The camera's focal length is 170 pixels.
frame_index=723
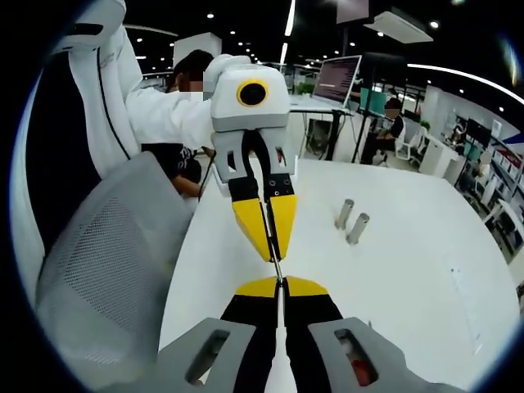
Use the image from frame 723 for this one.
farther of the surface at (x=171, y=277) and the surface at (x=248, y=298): the surface at (x=171, y=277)
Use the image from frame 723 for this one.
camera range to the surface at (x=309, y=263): 10 in
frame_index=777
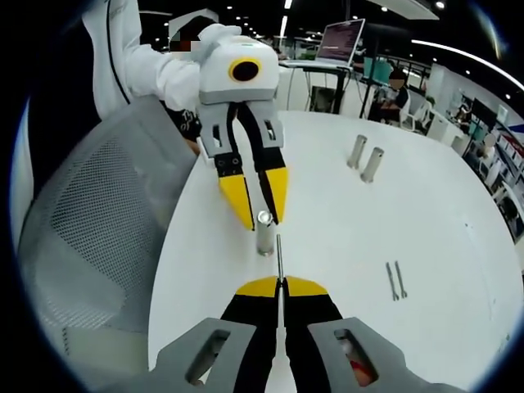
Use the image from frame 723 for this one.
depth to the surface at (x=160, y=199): 11 in
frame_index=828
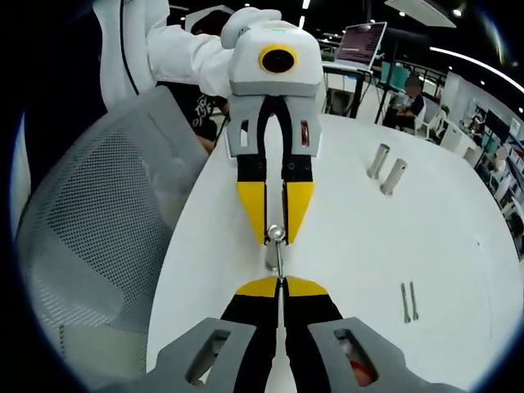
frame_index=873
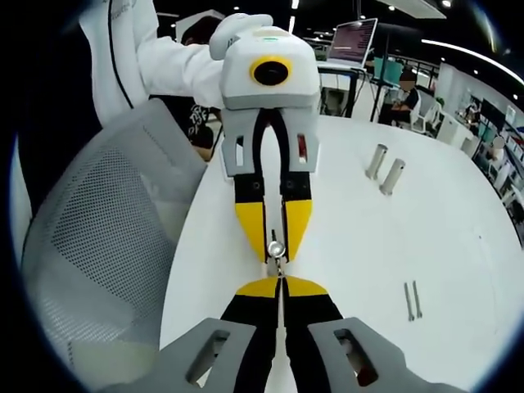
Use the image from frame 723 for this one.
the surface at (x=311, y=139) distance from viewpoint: 99 in
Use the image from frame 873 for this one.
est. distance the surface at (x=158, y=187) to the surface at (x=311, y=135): 8 in
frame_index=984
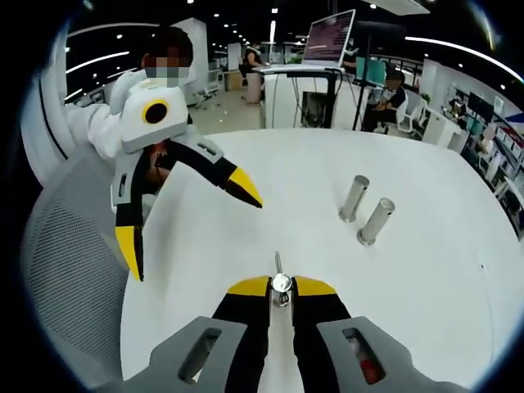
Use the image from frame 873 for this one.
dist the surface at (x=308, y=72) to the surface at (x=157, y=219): 10 in
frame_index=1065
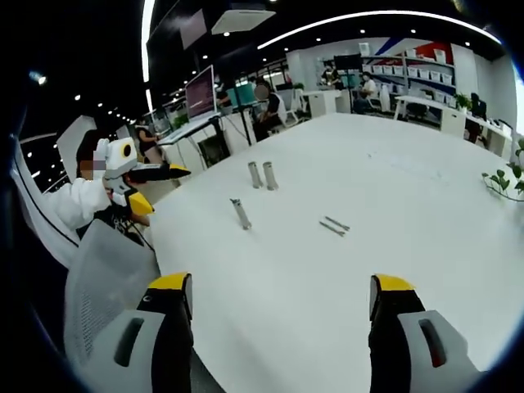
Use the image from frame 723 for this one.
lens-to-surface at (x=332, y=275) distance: 10 in
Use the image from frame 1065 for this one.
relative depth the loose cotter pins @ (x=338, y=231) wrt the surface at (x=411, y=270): 4 in
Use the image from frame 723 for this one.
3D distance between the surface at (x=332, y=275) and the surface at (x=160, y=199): 13 in
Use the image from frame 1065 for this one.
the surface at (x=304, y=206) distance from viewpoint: 13 in
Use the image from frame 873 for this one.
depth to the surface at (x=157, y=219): 8 in
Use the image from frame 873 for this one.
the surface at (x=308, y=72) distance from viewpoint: 4 in
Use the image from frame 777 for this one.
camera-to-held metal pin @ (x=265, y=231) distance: 6 in
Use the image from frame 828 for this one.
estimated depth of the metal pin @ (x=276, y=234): 5 in
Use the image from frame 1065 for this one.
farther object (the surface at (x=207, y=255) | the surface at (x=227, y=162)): the surface at (x=227, y=162)
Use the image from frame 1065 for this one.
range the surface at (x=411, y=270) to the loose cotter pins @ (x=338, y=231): 5 in
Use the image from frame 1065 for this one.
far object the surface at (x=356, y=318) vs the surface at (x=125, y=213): the surface at (x=125, y=213)
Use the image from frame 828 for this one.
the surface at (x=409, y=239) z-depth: 7 in
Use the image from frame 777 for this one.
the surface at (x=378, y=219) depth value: 9 in
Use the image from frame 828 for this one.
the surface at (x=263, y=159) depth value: 5 in
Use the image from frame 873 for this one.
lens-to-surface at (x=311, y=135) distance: 5 in
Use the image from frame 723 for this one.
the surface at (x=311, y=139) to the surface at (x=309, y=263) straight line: 100 in
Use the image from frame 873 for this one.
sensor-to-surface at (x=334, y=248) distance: 8 in
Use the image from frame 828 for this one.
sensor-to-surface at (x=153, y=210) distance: 8 in
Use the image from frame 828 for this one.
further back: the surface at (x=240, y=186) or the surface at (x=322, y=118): the surface at (x=322, y=118)
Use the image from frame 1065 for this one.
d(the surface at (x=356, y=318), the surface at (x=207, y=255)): 10 in
